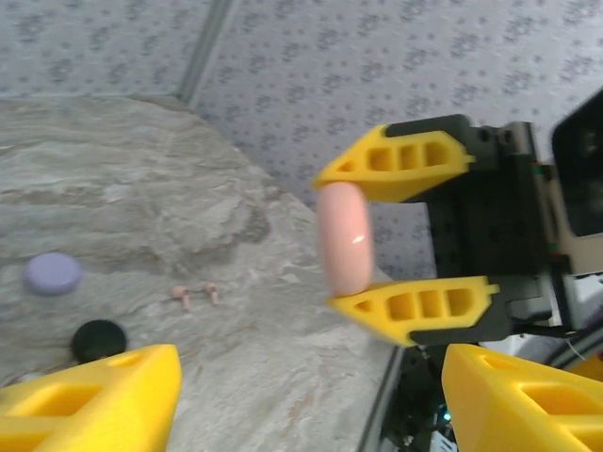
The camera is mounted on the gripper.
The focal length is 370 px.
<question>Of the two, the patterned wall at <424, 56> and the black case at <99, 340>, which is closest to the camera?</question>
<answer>black case</answer>
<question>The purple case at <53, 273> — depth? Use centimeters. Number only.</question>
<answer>37.8</answer>
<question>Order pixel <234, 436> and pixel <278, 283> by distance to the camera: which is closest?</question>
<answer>pixel <234, 436></answer>
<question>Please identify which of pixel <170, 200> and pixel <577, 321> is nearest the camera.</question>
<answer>pixel <577, 321></answer>
